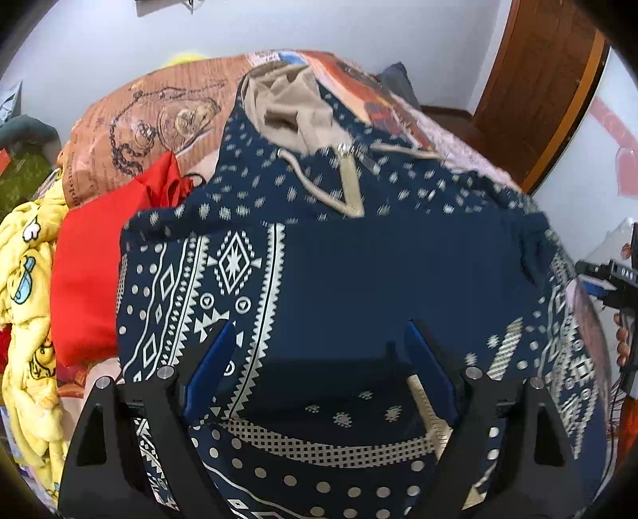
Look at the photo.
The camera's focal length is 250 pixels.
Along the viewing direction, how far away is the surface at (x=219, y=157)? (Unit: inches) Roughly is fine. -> 11 inches
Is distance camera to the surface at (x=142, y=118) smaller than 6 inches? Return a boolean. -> false
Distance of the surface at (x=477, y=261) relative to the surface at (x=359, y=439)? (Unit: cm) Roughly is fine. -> 17 centimetres
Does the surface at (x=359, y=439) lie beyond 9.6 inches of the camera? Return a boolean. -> false
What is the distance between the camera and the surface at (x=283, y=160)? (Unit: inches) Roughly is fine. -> 9 inches
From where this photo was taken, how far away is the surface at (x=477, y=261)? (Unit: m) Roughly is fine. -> 0.19 metres
